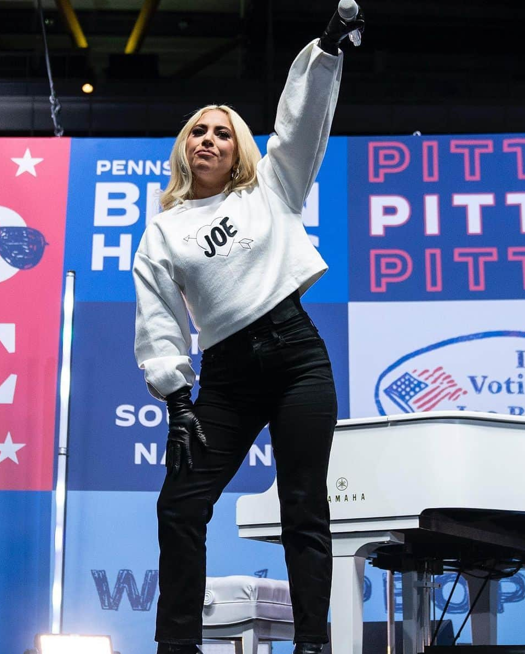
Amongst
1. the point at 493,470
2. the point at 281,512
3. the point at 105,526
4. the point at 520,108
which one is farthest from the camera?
the point at 520,108

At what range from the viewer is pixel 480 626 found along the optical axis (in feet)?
11.1

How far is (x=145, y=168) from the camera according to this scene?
502cm

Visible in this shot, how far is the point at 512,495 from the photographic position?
8.81 feet

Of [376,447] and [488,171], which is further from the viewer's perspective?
[488,171]

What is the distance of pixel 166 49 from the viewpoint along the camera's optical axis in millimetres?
7625

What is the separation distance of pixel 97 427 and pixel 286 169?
311 cm

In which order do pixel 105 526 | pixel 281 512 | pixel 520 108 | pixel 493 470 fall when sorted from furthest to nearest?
pixel 520 108
pixel 105 526
pixel 493 470
pixel 281 512

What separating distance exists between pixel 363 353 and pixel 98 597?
1.67m

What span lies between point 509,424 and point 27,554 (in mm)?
2635

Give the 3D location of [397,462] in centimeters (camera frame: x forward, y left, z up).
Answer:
(274, -38, -38)

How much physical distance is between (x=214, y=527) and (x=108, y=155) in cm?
194

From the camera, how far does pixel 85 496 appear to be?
4605mm

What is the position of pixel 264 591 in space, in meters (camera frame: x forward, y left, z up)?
(3.57, -0.01, -0.96)

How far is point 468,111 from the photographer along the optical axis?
5.83 m

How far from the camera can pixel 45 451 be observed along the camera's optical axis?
15.2ft

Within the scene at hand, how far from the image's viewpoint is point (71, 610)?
4.50m

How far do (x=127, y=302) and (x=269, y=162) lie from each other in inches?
120

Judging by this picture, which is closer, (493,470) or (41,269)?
(493,470)

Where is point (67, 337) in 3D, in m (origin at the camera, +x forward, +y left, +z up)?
(4.55, 0.89, -0.05)

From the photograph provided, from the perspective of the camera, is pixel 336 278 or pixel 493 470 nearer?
pixel 493 470

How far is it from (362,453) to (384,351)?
193 centimetres

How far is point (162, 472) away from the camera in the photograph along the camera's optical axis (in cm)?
466
